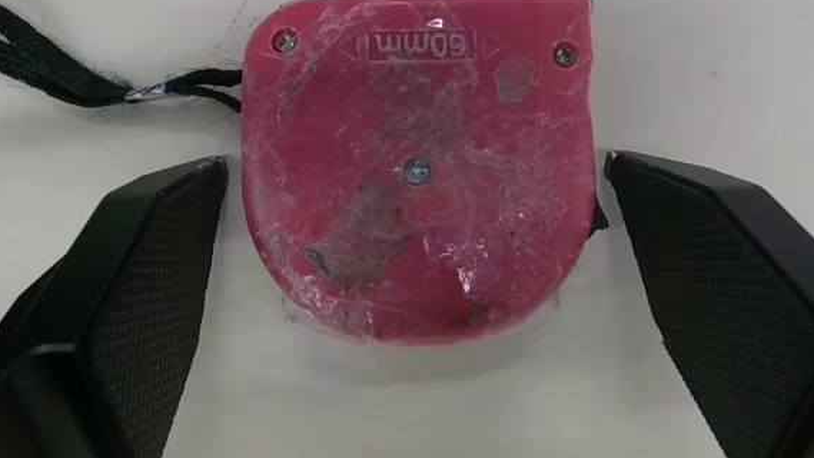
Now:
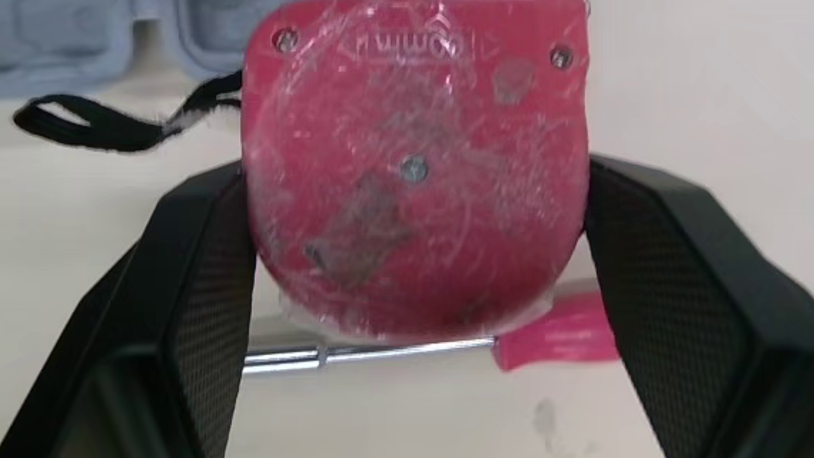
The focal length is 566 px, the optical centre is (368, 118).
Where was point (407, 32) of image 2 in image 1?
moved
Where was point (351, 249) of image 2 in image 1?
moved
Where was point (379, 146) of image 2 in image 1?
moved
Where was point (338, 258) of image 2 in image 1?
moved
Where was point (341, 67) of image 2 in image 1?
moved
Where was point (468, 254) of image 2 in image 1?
moved
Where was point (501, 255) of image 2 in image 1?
moved
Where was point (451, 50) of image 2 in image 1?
moved
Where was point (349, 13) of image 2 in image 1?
moved
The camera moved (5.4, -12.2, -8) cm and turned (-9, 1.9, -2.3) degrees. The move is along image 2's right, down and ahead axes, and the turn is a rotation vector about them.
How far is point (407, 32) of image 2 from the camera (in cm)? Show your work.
In image 1: it moved, so can't triangulate
Depth by eye ≈ 9.0 cm
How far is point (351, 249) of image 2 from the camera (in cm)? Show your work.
In image 1: it moved, so can't triangulate
Depth by eye ≈ 8.9 cm
